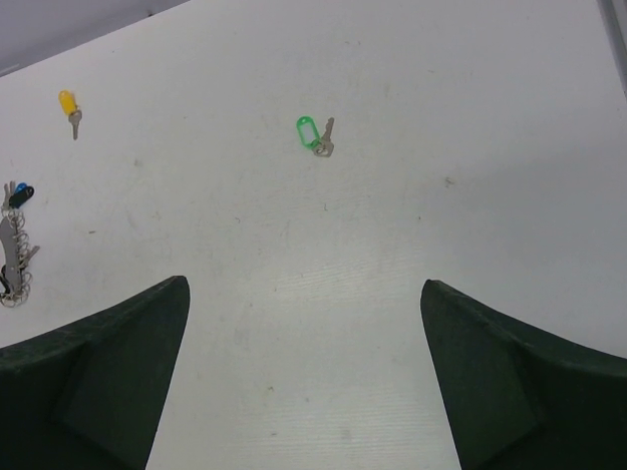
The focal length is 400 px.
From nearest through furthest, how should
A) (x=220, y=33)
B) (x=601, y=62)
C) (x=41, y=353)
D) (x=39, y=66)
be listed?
(x=41, y=353), (x=601, y=62), (x=220, y=33), (x=39, y=66)

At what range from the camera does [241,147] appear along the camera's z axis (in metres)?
0.542

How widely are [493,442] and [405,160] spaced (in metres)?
0.399

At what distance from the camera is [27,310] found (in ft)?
2.053

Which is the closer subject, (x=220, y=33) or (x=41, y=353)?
(x=41, y=353)

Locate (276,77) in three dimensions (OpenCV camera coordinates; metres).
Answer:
(-0.051, -0.217, 0.543)

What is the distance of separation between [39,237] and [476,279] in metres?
0.667

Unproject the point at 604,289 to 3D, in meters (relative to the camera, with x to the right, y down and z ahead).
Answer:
(0.277, 0.052, 0.372)

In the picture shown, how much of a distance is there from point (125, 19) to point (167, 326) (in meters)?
0.715

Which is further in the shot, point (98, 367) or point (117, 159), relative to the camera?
point (117, 159)

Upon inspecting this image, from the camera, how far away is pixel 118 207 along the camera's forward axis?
0.598 metres

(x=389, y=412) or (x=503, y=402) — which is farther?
(x=389, y=412)

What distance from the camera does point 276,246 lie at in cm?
49.8

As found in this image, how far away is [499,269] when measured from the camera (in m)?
0.407

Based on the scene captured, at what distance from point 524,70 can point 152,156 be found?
505 mm

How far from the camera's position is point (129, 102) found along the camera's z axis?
630 mm

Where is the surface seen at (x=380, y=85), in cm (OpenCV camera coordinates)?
(8.3, -18.5, 48.8)

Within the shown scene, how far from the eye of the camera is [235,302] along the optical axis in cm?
50.3

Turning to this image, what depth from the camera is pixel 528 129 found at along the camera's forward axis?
0.420m

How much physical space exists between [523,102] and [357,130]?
0.608 feet

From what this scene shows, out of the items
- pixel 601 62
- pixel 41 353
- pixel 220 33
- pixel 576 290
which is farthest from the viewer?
pixel 220 33

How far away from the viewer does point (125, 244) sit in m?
0.581

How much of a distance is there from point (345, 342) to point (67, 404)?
15.44 inches
